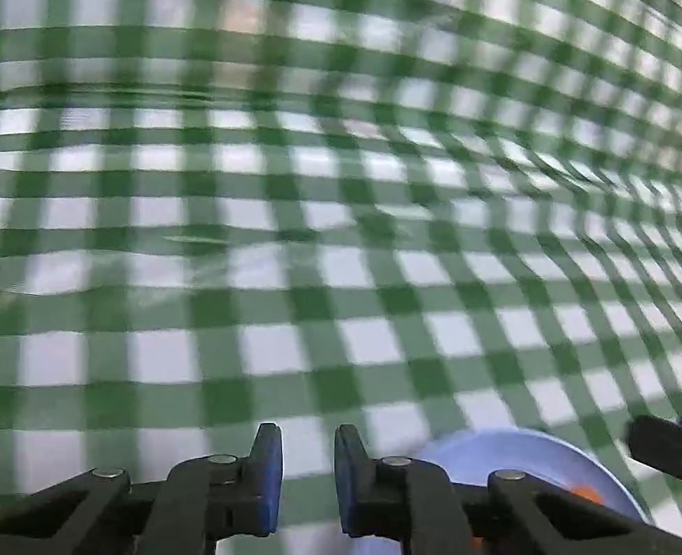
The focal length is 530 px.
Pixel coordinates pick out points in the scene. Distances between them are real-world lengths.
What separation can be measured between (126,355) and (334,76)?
0.32m

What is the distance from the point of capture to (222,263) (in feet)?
1.05

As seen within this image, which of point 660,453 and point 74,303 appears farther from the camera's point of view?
point 74,303

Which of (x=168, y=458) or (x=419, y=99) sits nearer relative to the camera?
(x=168, y=458)

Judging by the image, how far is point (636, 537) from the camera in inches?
2.54

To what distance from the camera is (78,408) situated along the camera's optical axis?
0.23 metres

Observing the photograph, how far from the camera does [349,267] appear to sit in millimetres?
356

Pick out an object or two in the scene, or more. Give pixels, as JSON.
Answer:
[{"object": "plate", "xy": [528, 459]}]

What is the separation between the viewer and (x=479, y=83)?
51.5cm

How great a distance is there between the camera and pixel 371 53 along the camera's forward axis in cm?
45.3

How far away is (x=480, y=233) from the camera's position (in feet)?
1.41

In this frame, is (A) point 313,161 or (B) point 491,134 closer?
(A) point 313,161

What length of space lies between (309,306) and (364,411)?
0.247 feet

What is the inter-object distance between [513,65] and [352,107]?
0.18 m

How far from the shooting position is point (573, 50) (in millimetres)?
510

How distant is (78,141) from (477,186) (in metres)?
0.35

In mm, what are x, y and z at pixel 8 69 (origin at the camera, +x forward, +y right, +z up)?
(340, -268, 176)

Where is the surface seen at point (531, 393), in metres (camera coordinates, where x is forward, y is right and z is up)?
(0.331, 0.130, -0.076)
